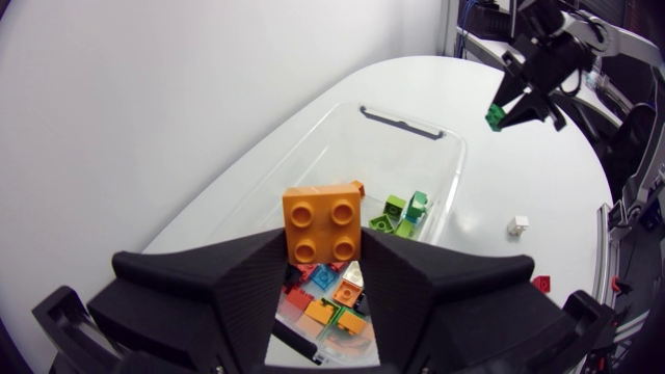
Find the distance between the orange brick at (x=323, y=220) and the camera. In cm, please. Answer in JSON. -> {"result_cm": 10.0}
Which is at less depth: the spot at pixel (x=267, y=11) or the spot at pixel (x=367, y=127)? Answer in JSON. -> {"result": "spot at pixel (x=367, y=127)"}
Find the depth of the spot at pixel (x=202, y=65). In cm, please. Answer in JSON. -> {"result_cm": 37.4}
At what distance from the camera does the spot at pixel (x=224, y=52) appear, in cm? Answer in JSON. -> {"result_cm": 39.7}
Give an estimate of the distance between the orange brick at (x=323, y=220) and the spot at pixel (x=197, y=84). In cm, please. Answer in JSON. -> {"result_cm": 41.7}
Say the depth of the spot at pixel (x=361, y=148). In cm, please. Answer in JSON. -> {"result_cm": 37.0}
